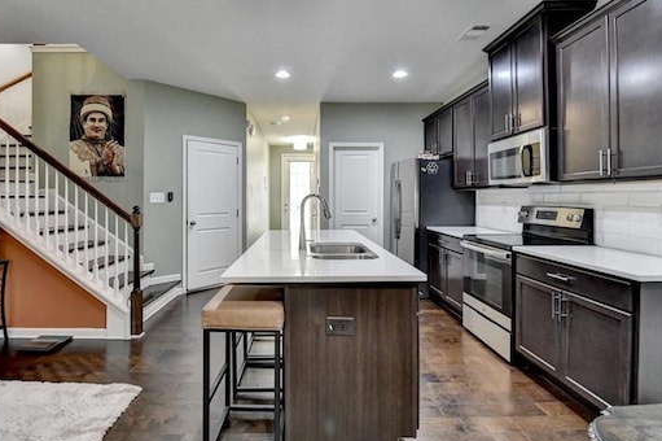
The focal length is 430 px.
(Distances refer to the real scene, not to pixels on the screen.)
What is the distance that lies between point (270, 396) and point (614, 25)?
3007 mm

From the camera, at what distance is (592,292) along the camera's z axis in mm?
2315

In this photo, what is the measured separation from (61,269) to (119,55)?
212 cm

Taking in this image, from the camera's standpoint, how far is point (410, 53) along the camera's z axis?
13.3 feet

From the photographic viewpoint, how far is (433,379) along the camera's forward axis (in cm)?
297

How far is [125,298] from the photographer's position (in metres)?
3.78

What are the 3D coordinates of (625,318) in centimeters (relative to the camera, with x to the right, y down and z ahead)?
(140, 46, 210)

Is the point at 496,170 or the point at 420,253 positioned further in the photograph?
the point at 420,253

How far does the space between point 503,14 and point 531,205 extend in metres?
1.63

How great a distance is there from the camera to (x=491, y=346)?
349cm

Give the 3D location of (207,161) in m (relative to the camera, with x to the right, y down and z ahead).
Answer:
(-1.69, -0.81, 5.75)

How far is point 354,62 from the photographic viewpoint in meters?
4.26

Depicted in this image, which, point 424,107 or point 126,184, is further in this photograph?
point 424,107

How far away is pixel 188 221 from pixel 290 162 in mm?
5511

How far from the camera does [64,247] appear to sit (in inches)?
148

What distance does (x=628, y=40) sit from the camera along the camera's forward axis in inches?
92.3

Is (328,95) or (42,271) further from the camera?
(328,95)

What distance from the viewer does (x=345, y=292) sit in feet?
6.52

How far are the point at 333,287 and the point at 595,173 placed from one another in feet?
6.00

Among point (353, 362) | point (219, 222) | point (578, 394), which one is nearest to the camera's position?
point (353, 362)

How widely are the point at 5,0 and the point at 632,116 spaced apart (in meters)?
4.10

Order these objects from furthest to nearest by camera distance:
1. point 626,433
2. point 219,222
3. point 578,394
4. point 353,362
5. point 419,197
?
point 219,222 > point 419,197 > point 578,394 > point 353,362 > point 626,433

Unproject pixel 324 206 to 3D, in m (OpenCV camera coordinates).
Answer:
(-0.04, -0.09, 2.65)
